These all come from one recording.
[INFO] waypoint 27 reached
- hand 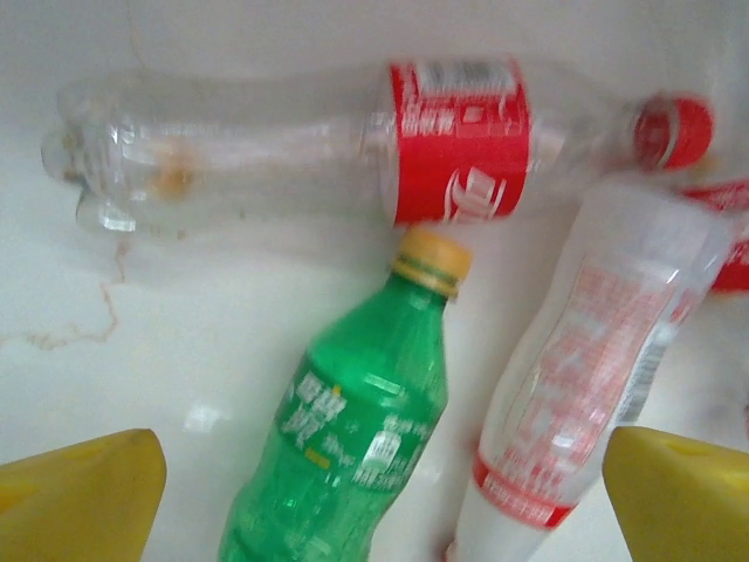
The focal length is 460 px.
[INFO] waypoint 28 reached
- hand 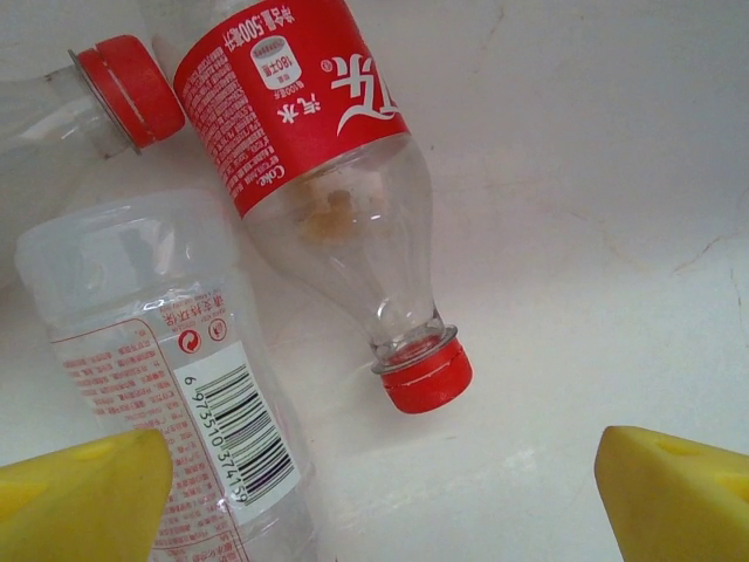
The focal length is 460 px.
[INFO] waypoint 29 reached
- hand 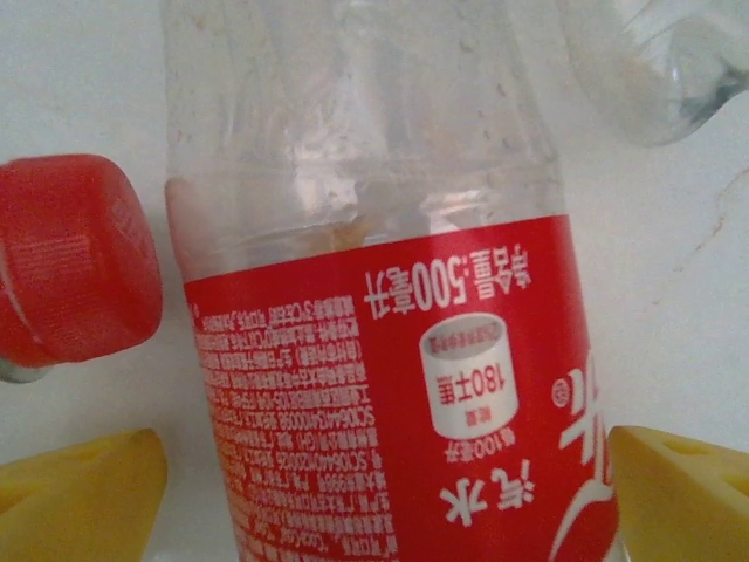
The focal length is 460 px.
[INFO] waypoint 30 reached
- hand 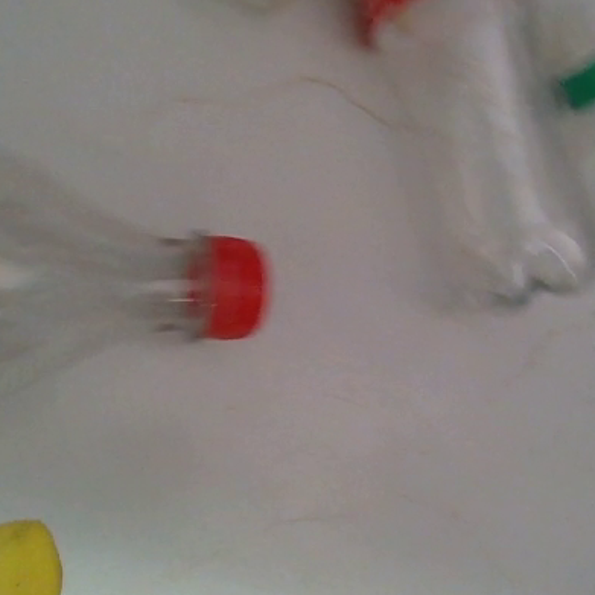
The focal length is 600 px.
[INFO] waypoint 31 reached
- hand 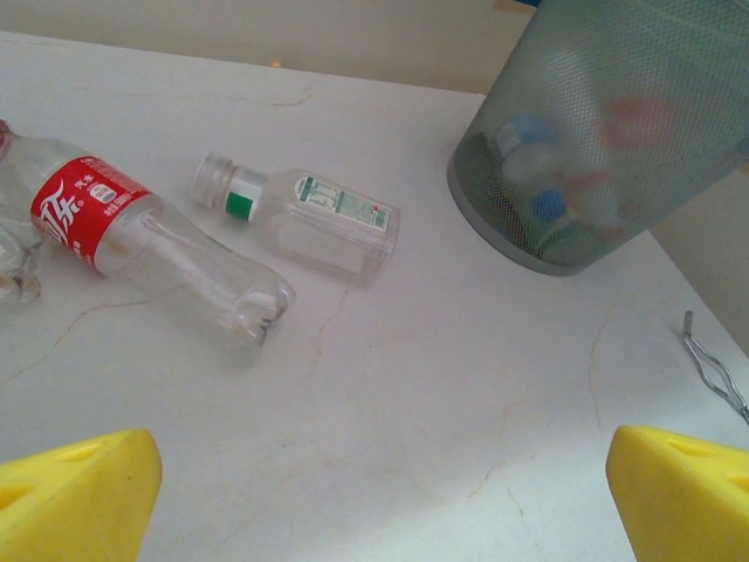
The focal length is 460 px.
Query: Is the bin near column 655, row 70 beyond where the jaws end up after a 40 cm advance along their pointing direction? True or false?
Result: false
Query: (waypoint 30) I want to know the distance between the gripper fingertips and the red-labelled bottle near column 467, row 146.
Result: approx. 16.8 cm
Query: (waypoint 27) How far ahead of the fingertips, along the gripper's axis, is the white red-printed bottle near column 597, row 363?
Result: approx. 7.2 cm
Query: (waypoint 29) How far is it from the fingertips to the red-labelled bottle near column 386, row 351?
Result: approx. 5.2 cm
